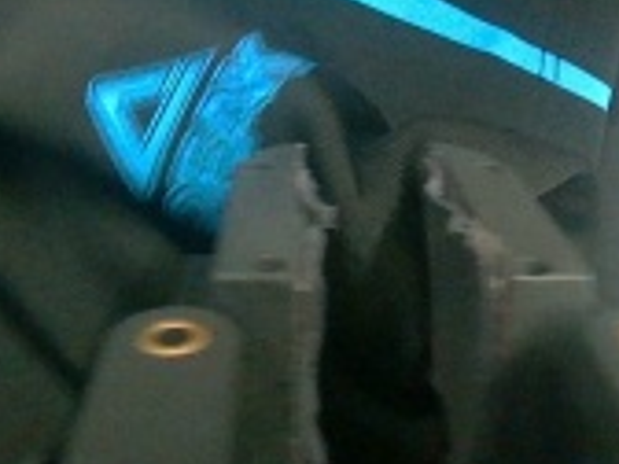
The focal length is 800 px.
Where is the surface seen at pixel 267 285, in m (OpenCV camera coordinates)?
(-0.004, 0.005, 0.079)

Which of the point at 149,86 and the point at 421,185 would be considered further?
the point at 149,86

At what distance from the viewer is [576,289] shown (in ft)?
0.26

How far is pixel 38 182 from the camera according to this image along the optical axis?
13.5 cm

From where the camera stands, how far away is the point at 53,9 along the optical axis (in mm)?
156

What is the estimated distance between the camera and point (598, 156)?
0.520 feet

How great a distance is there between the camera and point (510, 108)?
0.16 metres

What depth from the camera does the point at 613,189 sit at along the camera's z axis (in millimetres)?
160

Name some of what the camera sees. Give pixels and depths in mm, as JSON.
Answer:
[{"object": "blue logo", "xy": [182, 123], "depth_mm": 134}]

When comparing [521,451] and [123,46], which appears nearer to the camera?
[521,451]

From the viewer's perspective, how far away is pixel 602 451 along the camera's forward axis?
7.0 cm

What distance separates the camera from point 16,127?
0.14m

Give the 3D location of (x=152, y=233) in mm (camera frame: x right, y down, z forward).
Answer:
(-26, 0, 133)

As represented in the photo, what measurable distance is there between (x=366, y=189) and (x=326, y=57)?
4.8cm

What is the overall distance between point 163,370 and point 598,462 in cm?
3.8

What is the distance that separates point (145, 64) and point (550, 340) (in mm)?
96

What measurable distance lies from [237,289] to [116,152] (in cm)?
6.2

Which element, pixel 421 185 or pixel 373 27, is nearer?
pixel 421 185
